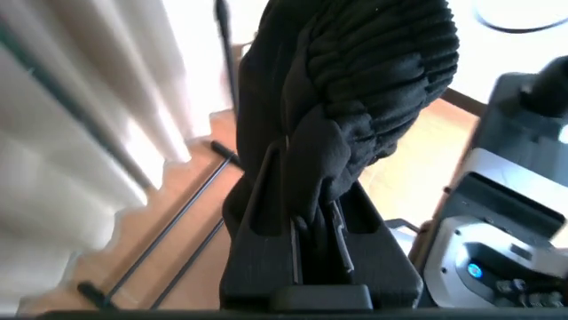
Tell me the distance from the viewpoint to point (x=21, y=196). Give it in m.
0.774 m
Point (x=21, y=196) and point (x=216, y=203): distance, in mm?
670 mm
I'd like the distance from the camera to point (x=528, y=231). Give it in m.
0.426 m
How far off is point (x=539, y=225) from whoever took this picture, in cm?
42.2 cm
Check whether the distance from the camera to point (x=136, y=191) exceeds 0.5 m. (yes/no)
Yes
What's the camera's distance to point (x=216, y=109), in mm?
1489 mm
